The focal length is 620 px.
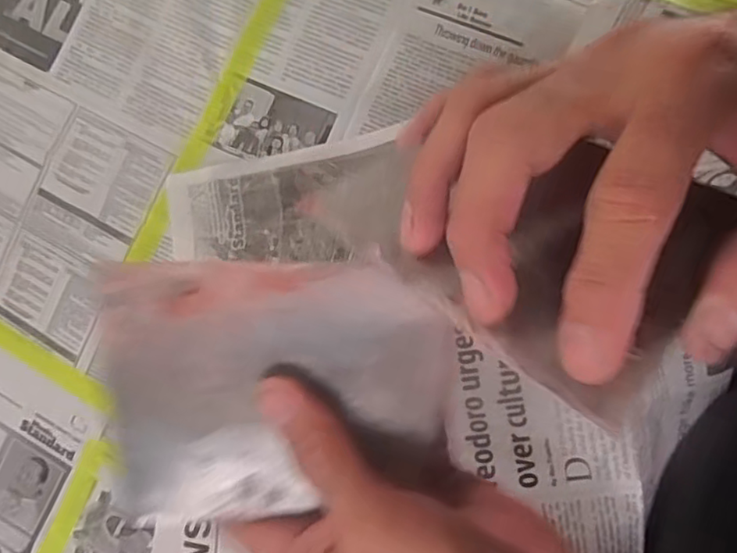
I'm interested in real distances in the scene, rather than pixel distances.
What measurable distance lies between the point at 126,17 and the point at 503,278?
1.366 ft

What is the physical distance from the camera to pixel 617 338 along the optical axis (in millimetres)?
167

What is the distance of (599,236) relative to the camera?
16.9cm

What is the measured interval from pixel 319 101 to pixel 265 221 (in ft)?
0.31

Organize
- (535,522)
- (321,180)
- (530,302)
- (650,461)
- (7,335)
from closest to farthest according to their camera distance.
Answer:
(530,302) < (535,522) < (650,461) < (321,180) < (7,335)

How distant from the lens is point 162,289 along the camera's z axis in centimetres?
24.6

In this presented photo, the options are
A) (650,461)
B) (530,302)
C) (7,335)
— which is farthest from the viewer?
(7,335)

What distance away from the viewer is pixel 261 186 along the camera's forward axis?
0.44 meters

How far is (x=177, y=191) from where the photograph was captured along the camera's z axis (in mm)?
454

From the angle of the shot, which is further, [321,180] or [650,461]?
[321,180]

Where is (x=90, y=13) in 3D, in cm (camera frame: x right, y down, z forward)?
(-21.5, -20.4, 48.3)

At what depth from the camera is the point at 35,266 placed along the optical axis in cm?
47.7

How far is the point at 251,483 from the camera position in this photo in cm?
23.7

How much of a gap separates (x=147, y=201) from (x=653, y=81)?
37.1cm

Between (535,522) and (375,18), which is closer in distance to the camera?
(535,522)

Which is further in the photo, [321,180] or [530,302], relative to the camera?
[321,180]

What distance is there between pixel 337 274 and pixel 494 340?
83mm

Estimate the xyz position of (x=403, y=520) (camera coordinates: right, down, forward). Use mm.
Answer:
(11, 80, 205)

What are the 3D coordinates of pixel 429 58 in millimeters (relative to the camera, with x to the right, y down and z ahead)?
(42, -150, 431)

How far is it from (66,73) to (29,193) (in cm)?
9.7

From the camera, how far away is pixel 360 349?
0.814 feet

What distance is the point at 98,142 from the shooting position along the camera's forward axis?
46.9 centimetres

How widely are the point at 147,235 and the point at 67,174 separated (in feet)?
0.26
